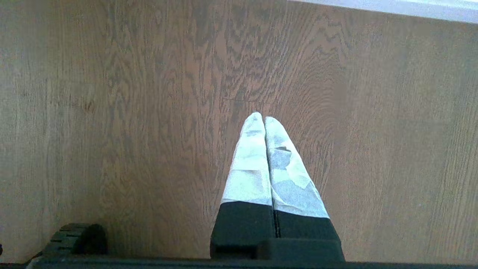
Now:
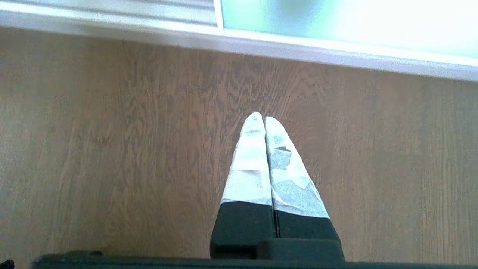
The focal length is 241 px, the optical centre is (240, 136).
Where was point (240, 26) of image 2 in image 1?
out of view
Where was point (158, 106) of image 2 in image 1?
[145, 65]
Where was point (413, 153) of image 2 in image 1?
[443, 122]
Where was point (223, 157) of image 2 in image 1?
[223, 125]
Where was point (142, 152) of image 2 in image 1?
[131, 119]
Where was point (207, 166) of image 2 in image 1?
[205, 134]
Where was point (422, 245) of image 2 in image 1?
[434, 218]
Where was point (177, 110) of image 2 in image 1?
[168, 69]
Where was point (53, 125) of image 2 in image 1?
[25, 88]
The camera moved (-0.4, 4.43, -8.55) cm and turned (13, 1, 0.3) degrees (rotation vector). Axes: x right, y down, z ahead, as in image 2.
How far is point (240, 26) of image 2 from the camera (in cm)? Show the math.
Same point in image 1: out of view, so can't triangulate
Estimated depth ~ 53.4 cm
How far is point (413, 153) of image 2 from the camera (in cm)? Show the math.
Same point in image 1: (443, 122)
Lens distortion: small
With the camera's turn undone = (443, 122) rotated by (-13, -1, -0.3) degrees = (438, 176)
Shift in x = 438 - 413 = 25 px
Pixels from centre = 438 - 240 = 198 px
Depth = (focal length * move right - pixels from centre * move ahead) / shift = (241 * (-0.4) - 198 * (-8.55)) / 25 = (-96.4 - (-1692.9)) / 25 = 1596.5 / 25 = 63.9 cm
